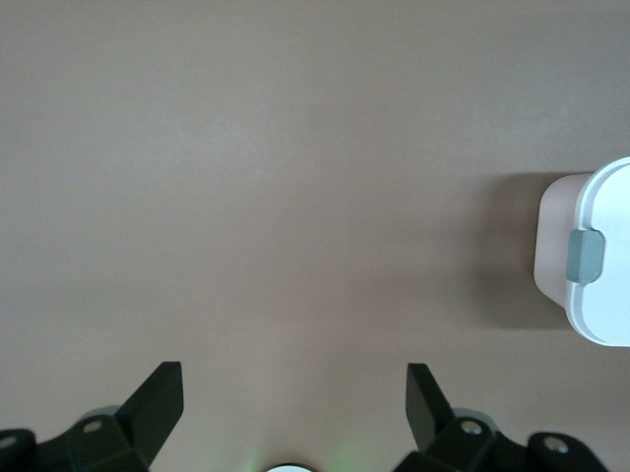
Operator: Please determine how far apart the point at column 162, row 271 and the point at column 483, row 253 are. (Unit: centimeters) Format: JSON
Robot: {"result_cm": 52.6}
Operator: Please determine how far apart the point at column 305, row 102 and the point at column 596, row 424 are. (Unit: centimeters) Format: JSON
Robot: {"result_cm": 73.7}
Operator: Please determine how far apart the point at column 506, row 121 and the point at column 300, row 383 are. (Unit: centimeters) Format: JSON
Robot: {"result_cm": 54.0}
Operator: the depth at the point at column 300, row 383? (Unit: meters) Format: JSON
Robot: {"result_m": 0.658}
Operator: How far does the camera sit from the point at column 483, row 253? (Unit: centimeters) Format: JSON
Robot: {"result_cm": 61.5}
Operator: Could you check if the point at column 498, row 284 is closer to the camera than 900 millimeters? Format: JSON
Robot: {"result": true}
